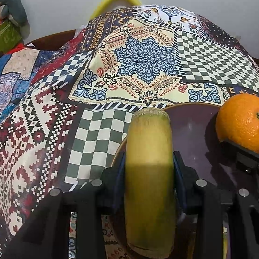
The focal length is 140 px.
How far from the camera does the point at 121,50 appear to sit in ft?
0.799

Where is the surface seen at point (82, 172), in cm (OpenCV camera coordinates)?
(-4.8, 4.4, 13.6)

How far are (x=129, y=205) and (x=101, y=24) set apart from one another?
42.3 cm

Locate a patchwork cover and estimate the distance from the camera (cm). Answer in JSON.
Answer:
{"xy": [145, 67], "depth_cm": 23.2}

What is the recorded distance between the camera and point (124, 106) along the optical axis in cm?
18.6

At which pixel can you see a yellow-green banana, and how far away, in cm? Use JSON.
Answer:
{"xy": [148, 167], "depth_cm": 9.2}

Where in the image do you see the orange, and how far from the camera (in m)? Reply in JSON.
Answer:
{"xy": [246, 121], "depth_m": 0.092}

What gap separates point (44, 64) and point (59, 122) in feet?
0.965

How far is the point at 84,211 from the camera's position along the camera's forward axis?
0.059m

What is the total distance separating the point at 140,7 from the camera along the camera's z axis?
311mm

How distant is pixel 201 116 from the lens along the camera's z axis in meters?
0.143

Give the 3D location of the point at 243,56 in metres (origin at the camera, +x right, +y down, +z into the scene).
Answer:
(0.329, -0.212, 0.282)

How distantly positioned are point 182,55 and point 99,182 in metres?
0.285

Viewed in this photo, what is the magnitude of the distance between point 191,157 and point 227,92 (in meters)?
0.136

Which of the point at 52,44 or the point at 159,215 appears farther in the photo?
the point at 52,44

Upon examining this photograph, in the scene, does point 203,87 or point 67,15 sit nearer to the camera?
point 203,87

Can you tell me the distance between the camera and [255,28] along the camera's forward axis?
800 mm

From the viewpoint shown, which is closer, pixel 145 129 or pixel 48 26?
pixel 145 129

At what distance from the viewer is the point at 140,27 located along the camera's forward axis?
10.33 inches

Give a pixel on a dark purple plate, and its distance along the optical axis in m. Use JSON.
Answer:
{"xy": [193, 129], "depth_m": 0.142}

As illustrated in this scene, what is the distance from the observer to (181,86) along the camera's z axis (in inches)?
7.89
